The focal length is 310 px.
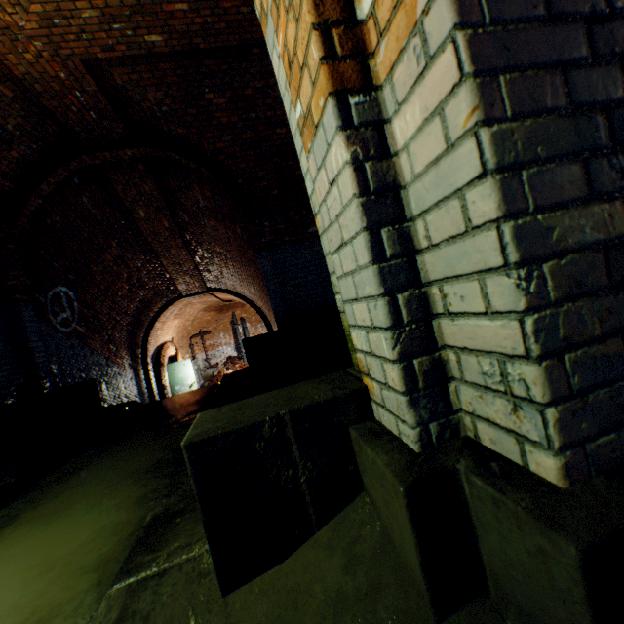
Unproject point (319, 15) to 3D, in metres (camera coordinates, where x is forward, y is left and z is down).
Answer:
(0.84, -0.02, -0.80)

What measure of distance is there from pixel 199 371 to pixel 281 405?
16271 mm

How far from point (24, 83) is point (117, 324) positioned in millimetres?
6133

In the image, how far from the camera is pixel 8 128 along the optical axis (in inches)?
179

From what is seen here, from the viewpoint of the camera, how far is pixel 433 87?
2.24 feet

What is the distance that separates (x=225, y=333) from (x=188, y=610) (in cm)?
1937

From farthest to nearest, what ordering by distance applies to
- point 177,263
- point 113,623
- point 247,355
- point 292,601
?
point 177,263 → point 247,355 → point 113,623 → point 292,601

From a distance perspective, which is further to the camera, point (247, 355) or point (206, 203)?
point (206, 203)

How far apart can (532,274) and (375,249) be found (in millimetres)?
370

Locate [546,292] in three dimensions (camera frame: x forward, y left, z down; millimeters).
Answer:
(618, -464, -38)

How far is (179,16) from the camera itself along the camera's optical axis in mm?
3691

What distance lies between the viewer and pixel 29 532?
2172mm

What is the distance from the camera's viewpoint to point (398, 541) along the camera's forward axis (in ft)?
2.89

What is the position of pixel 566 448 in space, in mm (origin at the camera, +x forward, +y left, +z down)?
(620, -506, 272)

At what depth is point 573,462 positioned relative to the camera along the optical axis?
2.04 ft

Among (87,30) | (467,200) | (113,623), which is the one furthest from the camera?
(87,30)

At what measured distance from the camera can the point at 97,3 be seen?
11.0 ft

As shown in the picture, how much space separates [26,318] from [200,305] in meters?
9.68

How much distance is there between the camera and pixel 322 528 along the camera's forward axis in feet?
3.69

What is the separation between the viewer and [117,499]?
2332 millimetres

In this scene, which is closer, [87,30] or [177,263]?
[87,30]

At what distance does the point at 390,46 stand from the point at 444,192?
0.41 meters

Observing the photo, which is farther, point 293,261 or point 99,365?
point 99,365
